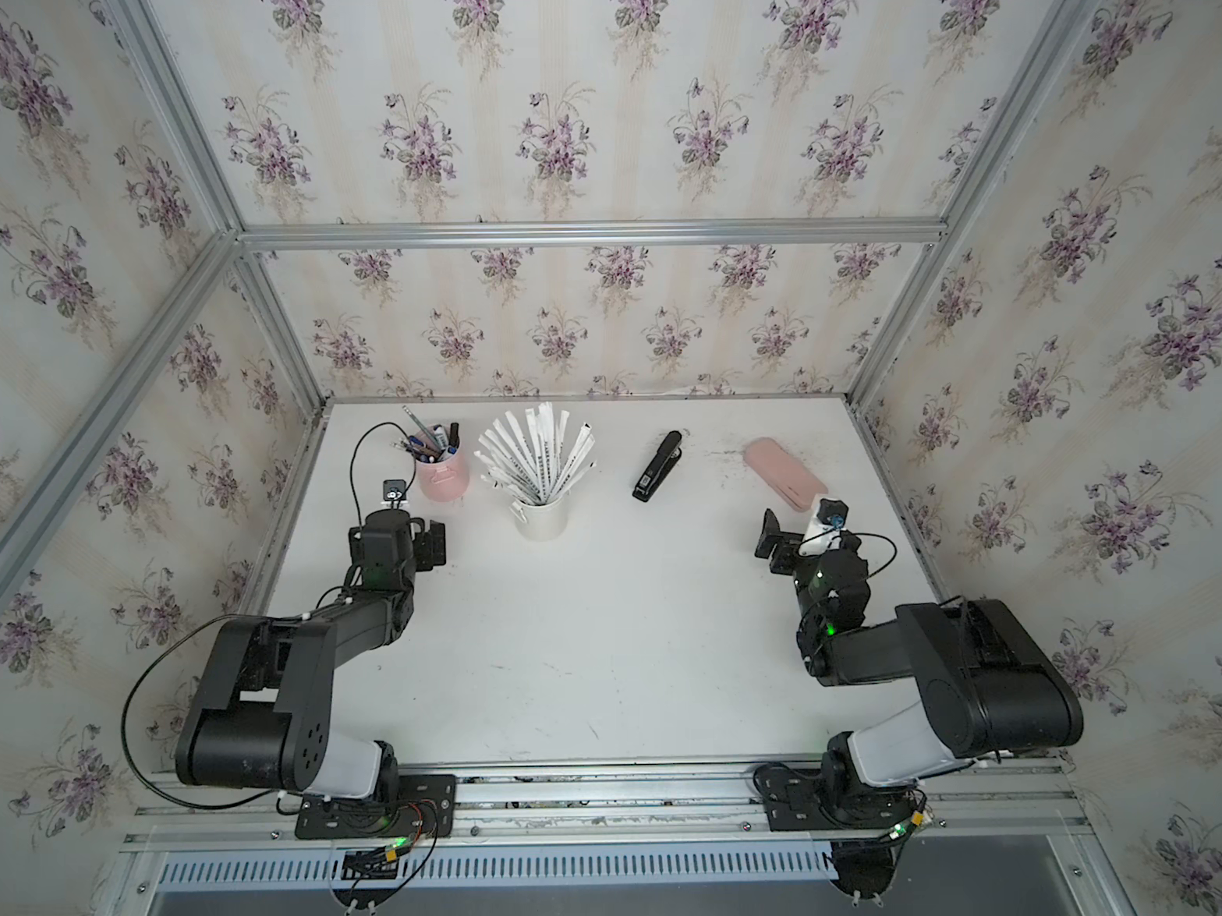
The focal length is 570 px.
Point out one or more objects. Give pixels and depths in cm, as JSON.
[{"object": "black stapler", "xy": [644, 489], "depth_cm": 105.6}]
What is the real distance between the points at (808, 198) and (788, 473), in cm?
49.2
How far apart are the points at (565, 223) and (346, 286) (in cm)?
42.1
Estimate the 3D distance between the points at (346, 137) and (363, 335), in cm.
37.2
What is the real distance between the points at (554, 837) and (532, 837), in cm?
2.8
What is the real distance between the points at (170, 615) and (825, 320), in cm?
124.1
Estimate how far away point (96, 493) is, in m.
0.704
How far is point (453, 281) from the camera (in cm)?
105.7
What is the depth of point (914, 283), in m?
1.045
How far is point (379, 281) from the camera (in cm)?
105.9
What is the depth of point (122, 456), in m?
0.745
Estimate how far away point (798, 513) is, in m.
1.044
